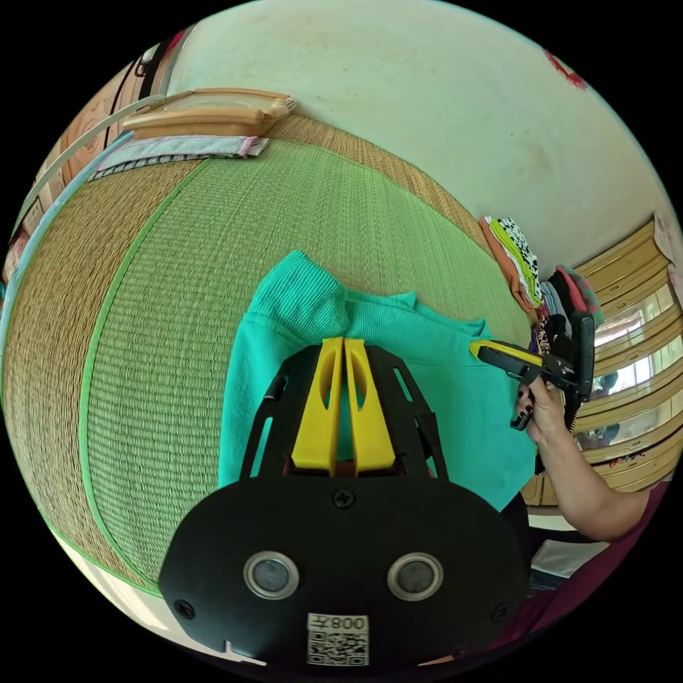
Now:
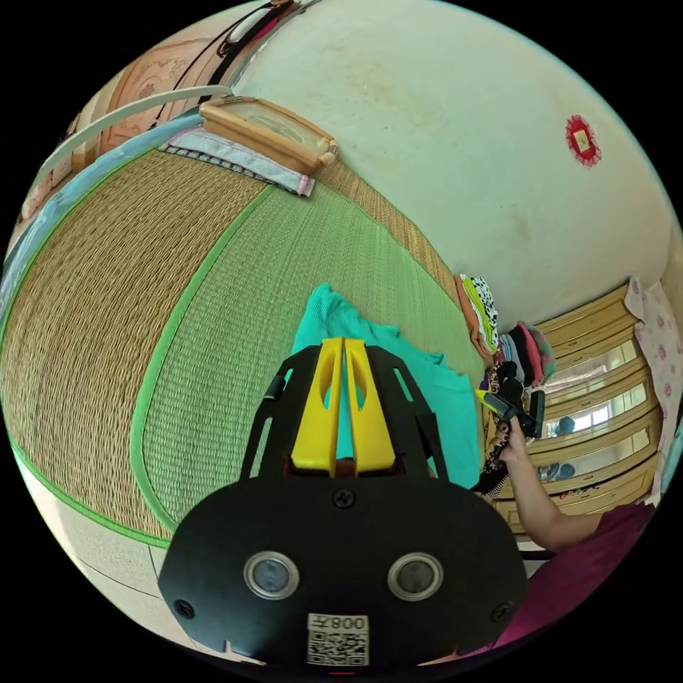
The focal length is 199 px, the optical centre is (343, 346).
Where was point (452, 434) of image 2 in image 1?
[504, 426]
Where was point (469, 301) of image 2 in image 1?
[502, 247]
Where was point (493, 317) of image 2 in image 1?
[533, 263]
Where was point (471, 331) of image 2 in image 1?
[510, 283]
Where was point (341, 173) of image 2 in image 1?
[309, 127]
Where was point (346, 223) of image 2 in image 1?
[319, 173]
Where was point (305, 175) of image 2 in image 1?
[253, 136]
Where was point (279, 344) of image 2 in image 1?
[211, 366]
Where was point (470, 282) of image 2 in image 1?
[498, 225]
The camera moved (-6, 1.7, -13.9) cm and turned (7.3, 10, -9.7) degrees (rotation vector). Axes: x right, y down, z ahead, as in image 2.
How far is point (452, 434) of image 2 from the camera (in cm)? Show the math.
Same point in image 1: (504, 426)
Lens distortion: too large to triangulate
Estimated depth ≈ 49.1 cm
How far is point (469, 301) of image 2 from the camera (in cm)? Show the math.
Same point in image 1: (502, 247)
Lens distortion: too large to triangulate
Estimated depth ≈ 97.0 cm
